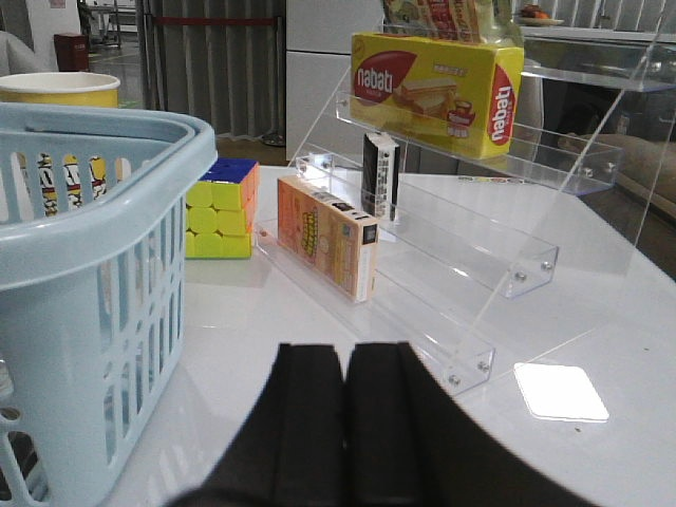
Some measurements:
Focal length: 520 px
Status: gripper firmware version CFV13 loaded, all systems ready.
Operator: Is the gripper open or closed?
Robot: The gripper looks closed, with its two dark fingers together.
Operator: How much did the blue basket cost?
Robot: I can't tell the basket's price from the photo.
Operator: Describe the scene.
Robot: A pale table holds a light blue plastic basket on the left and a clear tiered display rack with several packages on it. A yellow Nabati box sits on an upper tier, with an orange box and a small black and white box lower down. A cube-shaped object with a yellow face is behind the basket.
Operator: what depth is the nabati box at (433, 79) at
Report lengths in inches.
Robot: 18.6 in
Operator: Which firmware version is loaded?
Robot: Version CFV13.
